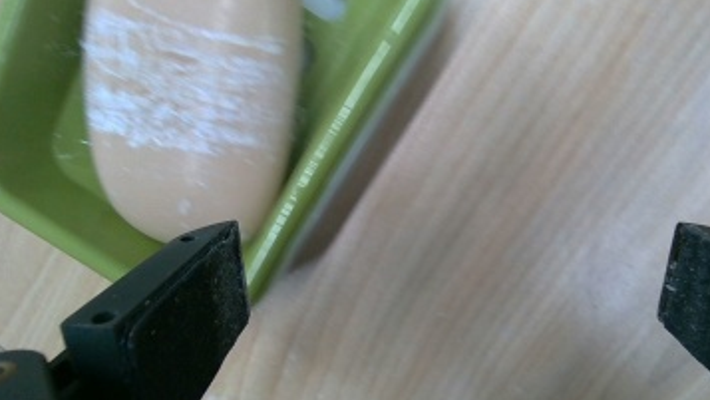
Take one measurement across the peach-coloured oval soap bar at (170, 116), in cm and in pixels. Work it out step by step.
True size ≈ 5.2 cm
Opposite edges: (88, 116), (291, 116)
Size in pixels = 291 - 88 = 203 px
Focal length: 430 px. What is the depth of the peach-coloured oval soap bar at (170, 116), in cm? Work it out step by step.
Distance from the camera = focal length × true size / size in pixels = 430 × 5.2 / 203 = 11.0 cm
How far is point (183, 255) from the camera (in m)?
0.074
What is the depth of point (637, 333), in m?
0.150
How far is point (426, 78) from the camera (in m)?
0.135
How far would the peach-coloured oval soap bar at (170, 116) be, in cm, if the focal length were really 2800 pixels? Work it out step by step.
Distance from the camera = focal length × true size / size in pixels = 2800 × 5.2 / 203 = 71.7 cm
